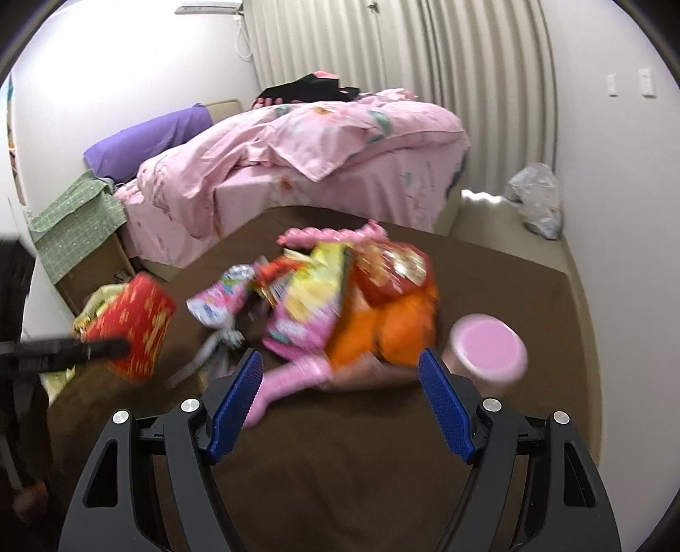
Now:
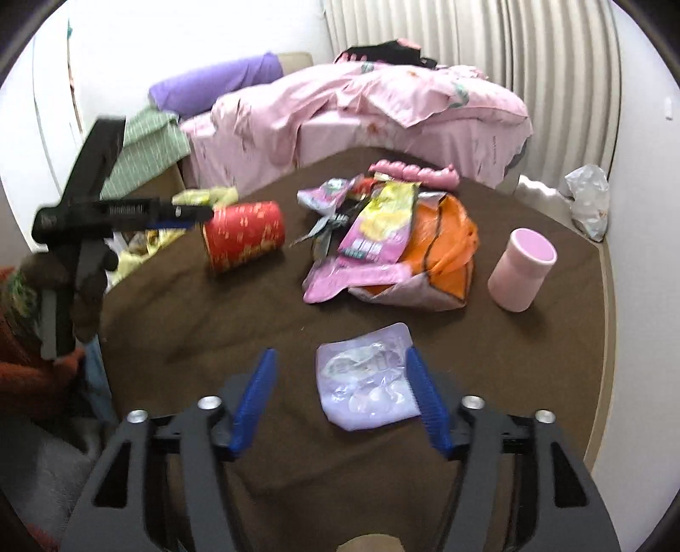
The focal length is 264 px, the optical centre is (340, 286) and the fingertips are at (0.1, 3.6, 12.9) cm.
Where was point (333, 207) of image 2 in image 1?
[229, 314]
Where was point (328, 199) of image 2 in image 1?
[226, 301]
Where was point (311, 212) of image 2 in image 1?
[203, 327]
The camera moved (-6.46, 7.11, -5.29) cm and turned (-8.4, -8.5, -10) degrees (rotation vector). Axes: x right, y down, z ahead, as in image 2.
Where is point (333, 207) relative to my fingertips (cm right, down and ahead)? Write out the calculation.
Same point in image 1: (229, 314)
Lens distortion: too large to triangulate
Estimated depth ≈ 29.6 cm
Right of the camera ≈ -0.8 cm
Down from the camera ≈ -9.2 cm
From the fingertips = (right, down, depth) − fingertips = (-0.8, -9.2, 29.6) − (0.1, 3.6, 12.9) = (-0.9, -12.8, 16.7) cm
Between the fingers? no
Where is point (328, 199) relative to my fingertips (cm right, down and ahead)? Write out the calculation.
Same point in image 1: (226, 301)
Lens distortion: too large to triangulate
Estimated depth ≈ 32.9 cm
Right of the camera ≈ -1.5 cm
Down from the camera ≈ -11.3 cm
From the fingertips = (right, down, depth) − fingertips = (-1.5, -11.3, 32.9) − (0.1, 3.6, 12.9) = (-1.6, -14.9, 20.0) cm
Between the fingers? no
